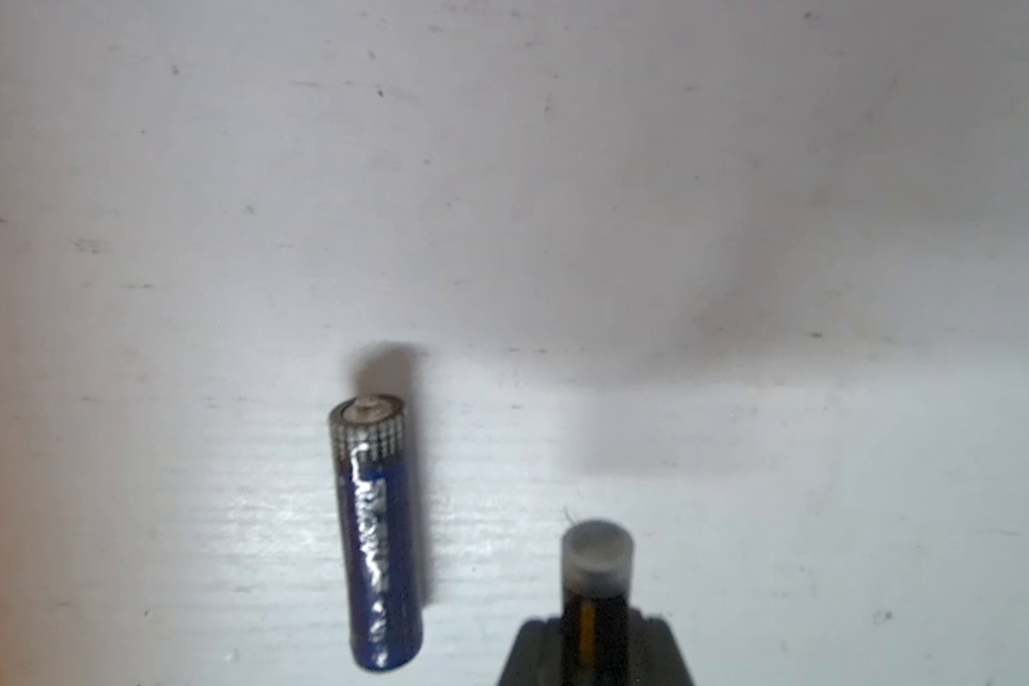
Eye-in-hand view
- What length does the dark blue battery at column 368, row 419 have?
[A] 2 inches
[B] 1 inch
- [A]
